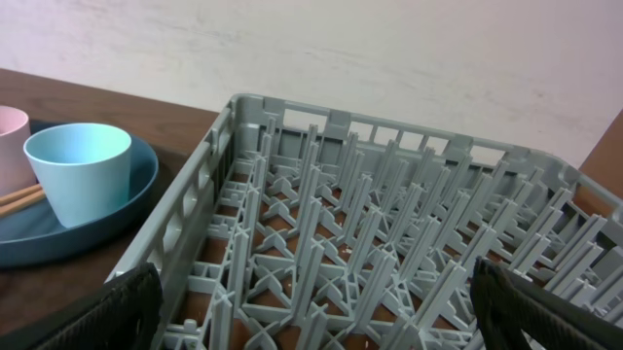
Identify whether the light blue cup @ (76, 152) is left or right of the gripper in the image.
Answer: left
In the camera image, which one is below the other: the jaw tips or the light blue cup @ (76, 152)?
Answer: the jaw tips
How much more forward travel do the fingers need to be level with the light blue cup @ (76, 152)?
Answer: 200 millimeters
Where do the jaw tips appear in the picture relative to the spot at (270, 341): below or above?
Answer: above
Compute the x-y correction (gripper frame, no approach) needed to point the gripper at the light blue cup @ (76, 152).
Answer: left by 218 millimeters, down by 32 millimeters
